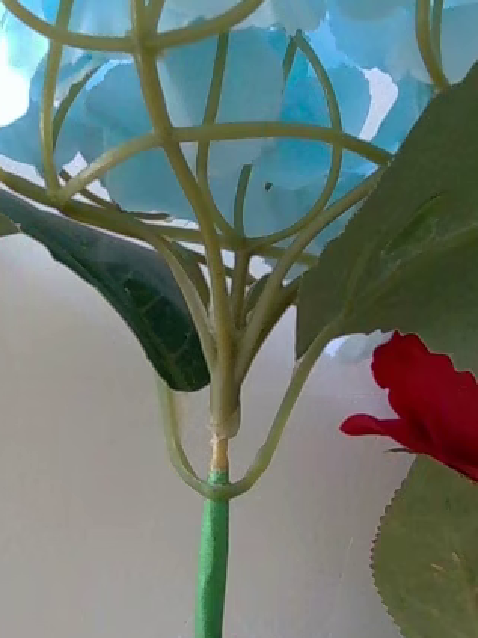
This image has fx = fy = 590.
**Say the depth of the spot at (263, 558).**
About 18.3 centimeters from the camera.

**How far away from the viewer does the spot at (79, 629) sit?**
Its depth is about 17.9 centimeters.

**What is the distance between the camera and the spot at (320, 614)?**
The depth is 18.0 centimeters.

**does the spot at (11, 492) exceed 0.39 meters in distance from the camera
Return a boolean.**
False

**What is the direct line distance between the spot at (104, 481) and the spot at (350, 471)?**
Straight line: 7.9 centimeters.

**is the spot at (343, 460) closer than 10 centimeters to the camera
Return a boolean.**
False

